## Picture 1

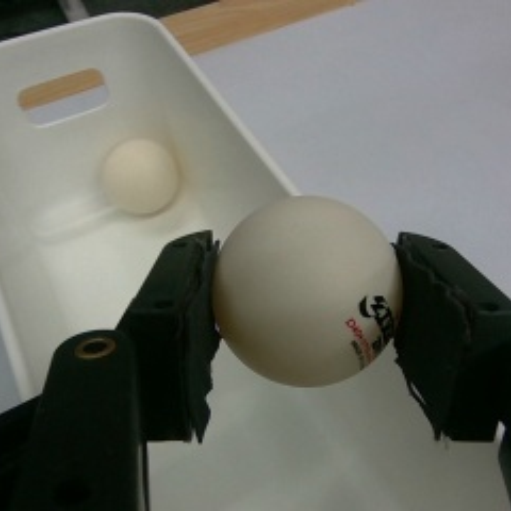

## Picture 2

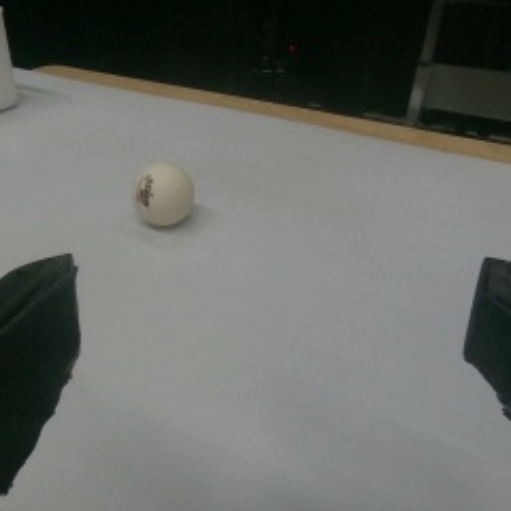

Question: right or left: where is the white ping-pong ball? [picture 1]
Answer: left

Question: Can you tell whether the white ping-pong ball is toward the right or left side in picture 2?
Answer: left

